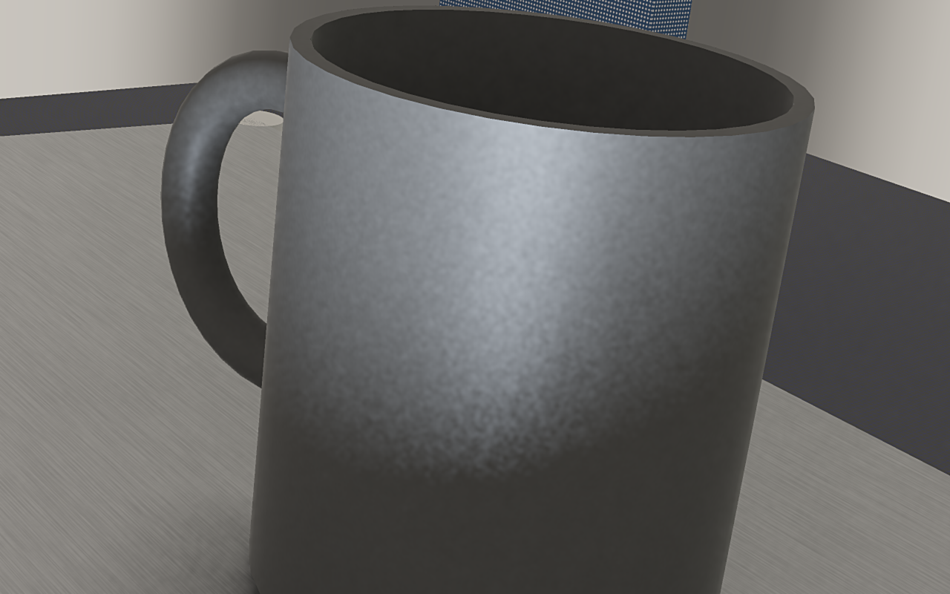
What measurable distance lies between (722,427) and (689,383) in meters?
0.01

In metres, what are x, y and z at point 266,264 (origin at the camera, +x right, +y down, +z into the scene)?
(-0.050, -0.008, 0.395)

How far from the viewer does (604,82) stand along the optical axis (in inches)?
10.98

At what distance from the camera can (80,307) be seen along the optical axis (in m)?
0.36

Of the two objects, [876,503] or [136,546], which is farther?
[876,503]

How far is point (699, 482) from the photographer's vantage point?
0.778ft

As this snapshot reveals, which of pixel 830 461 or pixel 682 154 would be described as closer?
pixel 682 154

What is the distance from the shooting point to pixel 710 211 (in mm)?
218

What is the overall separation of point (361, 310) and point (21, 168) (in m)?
0.24

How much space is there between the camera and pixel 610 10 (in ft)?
12.08

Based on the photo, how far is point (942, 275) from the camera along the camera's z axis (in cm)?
477.9

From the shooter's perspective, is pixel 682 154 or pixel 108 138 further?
pixel 108 138

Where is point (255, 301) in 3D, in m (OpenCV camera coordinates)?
(-0.049, 0.001, 0.371)

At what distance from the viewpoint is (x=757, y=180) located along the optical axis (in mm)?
222

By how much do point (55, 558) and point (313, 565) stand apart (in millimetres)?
46

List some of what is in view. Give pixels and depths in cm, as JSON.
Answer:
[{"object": "mug", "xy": [496, 297], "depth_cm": 21.6}]

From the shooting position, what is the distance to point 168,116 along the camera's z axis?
539.5cm

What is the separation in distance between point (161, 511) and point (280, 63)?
0.08m
